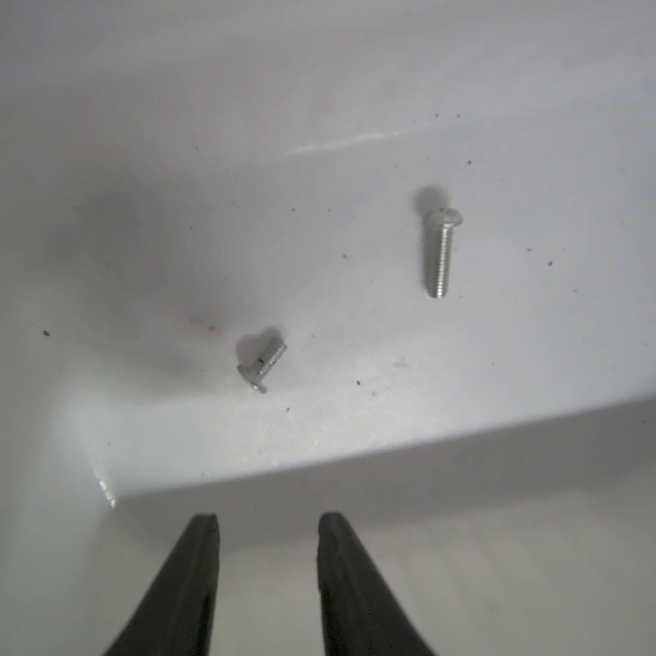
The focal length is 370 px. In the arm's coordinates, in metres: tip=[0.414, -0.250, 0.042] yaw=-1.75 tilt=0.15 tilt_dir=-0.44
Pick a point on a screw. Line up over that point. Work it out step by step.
Screw: pixel (254, 372)
Where the gripper would land: (275, 464)
Error right in the picture ≈ -0.007 m
Error up in the picture ≈ 0.031 m
Picture right, in the arm's axes = (cos(yaw), sin(yaw)) = (cos(-1.75), sin(-1.75)) = (-0.178, -0.984)
Picture up, in the arm's axes = (-sin(yaw), cos(yaw)) = (0.984, -0.178)
Move = error right * picture right + error up * picture up = -0.007 * (-0.178, -0.984) + 0.031 * (0.984, -0.178) = (0.032, 0.001) m
Goal = tip + move = (0.414, -0.250) + (0.032, 0.001) = (0.446, -0.249) m
Distance to move = sqrt(0.032^2 + 0.001^2) = 0.032 m
Lined up before the move (within 0.02 m)? 0.032 >= 0.02, so no
